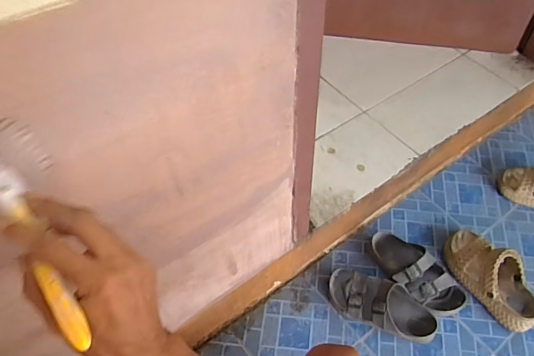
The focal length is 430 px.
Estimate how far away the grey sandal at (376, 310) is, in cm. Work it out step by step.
Endpoints: (327, 284), (438, 325)
Physical size ≈ 25.1 cm
Size in pixels = sqrt((438 - 327)^2 + (325 - 284)^2) = 118 px
Distance = focal length * physical size / size in pixels = 430 * 25.1 / 118 = 91.5 cm
